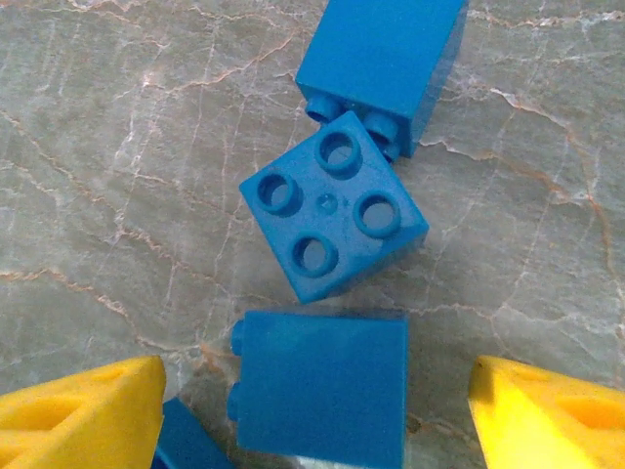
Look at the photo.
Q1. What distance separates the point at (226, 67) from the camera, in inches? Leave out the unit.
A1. 5.4

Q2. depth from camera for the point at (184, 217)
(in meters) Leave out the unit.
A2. 0.135

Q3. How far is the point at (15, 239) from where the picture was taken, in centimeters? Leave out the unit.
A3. 15.3

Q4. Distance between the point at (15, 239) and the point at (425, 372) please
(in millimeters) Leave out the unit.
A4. 164

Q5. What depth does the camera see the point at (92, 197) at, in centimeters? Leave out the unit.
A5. 14.6

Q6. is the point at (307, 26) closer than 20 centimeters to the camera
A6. Yes

